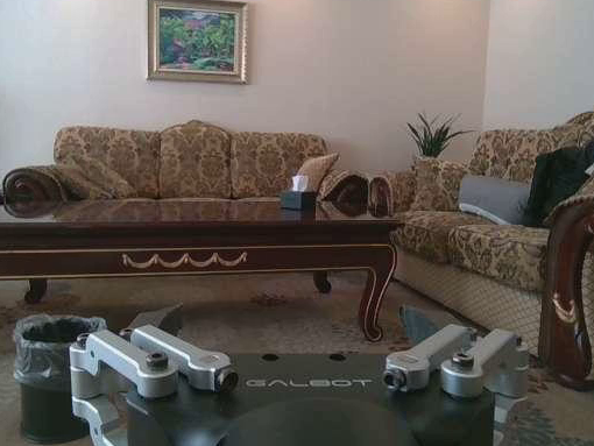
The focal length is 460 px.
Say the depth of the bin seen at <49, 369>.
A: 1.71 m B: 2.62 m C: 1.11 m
C: 1.11 m

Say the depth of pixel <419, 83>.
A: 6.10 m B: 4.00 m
B: 4.00 m

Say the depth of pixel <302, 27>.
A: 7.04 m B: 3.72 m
B: 3.72 m

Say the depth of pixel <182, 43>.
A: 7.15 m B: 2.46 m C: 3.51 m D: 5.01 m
C: 3.51 m

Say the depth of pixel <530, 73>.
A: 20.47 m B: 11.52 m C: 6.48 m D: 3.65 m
D: 3.65 m

